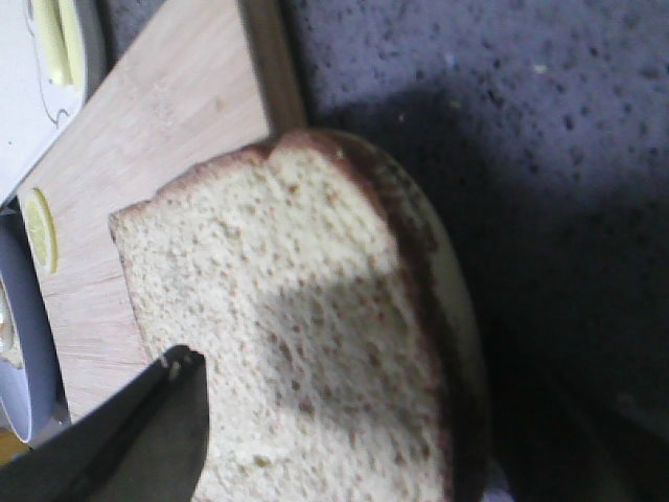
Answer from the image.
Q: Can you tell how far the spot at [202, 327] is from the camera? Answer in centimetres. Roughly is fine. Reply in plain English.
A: In camera coordinates, the spot at [202, 327] has a depth of 16 centimetres.
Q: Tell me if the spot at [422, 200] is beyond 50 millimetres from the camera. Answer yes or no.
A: Yes.
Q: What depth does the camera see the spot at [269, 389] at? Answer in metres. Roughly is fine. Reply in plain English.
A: From where the picture was taken, the spot at [269, 389] is about 0.14 metres away.
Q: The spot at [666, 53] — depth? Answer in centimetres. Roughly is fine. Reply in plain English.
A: In this image, the depth of the spot at [666, 53] is roughly 9 centimetres.
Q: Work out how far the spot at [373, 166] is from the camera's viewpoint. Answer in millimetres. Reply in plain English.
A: The spot at [373, 166] lies at roughly 106 millimetres from the camera.
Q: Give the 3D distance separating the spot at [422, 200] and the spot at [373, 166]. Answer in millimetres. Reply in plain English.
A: The spot at [373, 166] lies at a distance from the spot at [422, 200] of about 12 millimetres.
